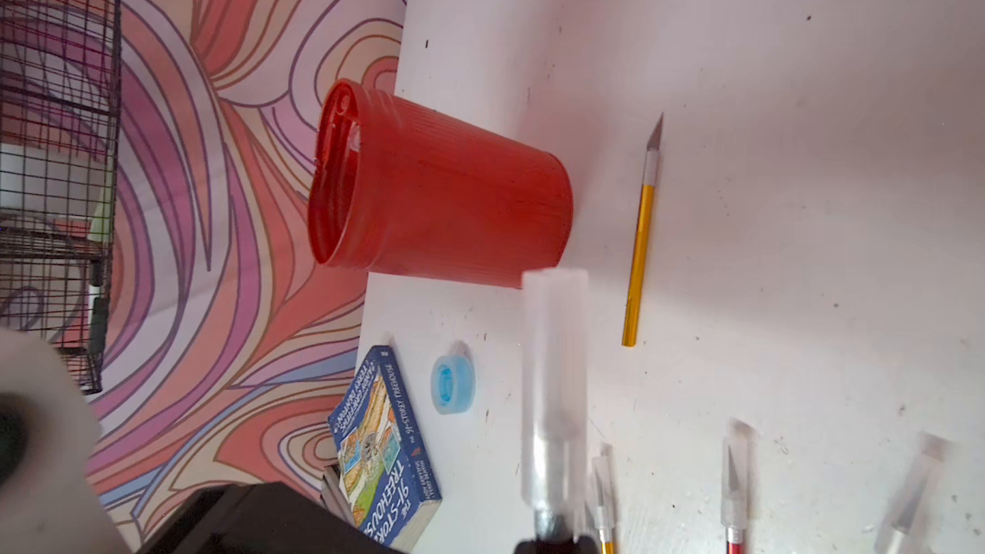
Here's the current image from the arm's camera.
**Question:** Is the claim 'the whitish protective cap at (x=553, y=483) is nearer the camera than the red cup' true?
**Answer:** yes

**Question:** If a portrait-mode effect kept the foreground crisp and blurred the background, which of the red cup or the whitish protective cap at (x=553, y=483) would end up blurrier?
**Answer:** the red cup

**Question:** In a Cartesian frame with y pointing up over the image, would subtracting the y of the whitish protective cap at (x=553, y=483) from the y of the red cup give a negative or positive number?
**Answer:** positive

